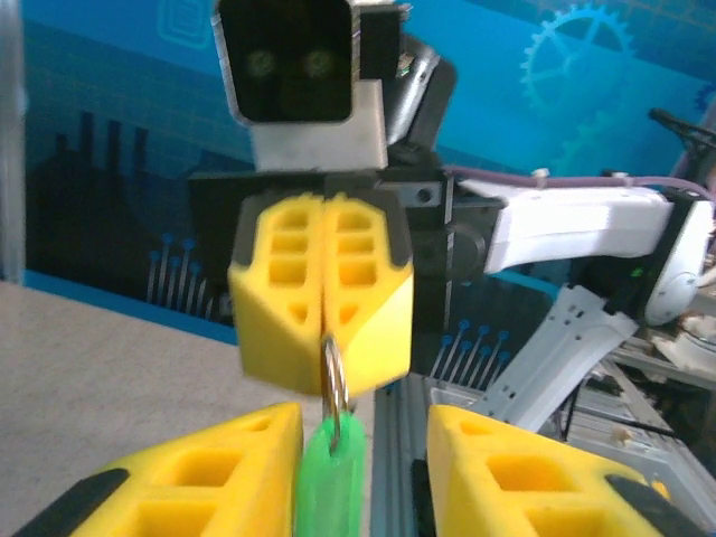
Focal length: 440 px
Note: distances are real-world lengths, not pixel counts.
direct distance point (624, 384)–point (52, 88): 127.4 centimetres
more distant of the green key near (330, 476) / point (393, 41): point (393, 41)
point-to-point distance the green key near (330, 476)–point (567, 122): 68.0 centimetres
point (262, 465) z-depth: 6.5 centimetres
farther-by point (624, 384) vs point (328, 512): 92.0 centimetres
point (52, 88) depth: 66.0 centimetres
